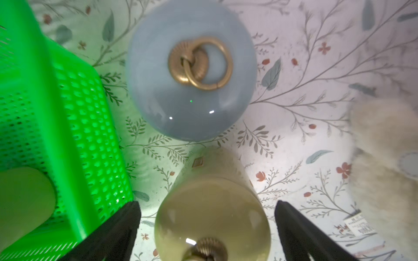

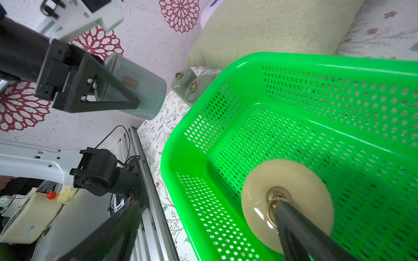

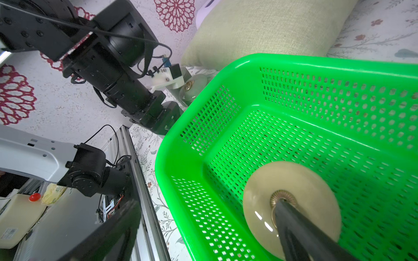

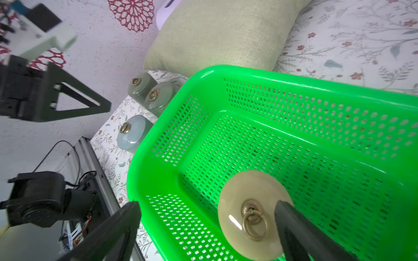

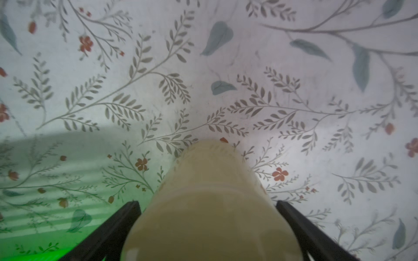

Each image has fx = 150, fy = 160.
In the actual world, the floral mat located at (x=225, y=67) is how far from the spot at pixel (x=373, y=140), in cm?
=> 15.7
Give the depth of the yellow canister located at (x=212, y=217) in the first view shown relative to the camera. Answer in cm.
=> 8.7
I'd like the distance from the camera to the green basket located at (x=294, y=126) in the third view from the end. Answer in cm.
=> 25.9
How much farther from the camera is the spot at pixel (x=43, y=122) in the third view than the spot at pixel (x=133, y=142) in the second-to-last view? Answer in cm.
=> 20.9
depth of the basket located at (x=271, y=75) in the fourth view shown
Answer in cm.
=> 21.8
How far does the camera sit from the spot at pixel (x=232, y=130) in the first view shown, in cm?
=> 17.5
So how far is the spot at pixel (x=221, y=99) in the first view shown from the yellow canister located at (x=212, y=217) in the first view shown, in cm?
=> 6.5
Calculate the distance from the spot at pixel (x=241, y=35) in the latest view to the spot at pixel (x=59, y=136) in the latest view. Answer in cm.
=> 19.8
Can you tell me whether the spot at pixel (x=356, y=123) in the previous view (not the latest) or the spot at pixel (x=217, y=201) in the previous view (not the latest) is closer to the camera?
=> spot at pixel (x=356, y=123) in the previous view (not the latest)
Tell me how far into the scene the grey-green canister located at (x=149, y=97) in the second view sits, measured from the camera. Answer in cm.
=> 21.8
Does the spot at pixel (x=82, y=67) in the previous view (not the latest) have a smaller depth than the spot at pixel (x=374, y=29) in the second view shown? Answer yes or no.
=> no
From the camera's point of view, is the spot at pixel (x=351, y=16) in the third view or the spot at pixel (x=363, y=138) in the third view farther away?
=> spot at pixel (x=351, y=16) in the third view
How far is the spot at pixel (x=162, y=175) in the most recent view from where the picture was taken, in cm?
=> 15.0
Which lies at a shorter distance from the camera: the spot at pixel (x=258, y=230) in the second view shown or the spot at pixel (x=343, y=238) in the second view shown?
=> spot at pixel (x=258, y=230) in the second view shown
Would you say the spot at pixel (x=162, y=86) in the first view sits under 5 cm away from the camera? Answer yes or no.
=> no
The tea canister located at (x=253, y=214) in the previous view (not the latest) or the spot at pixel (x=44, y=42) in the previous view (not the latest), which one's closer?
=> tea canister located at (x=253, y=214) in the previous view (not the latest)
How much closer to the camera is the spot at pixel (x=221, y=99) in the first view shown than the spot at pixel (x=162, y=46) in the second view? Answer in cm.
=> 53.8
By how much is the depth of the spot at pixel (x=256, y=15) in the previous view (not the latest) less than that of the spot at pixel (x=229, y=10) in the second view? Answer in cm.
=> 8.3
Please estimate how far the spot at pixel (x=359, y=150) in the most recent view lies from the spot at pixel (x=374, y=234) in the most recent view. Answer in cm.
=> 9.1
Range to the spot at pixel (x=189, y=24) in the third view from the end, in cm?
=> 64.6
